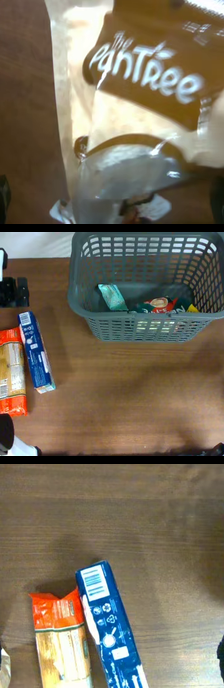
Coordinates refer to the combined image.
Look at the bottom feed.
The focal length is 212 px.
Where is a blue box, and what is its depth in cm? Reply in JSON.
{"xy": [106, 623], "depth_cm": 29.9}
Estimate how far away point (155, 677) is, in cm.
36.5
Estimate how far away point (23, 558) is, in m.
0.383
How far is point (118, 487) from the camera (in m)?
0.400
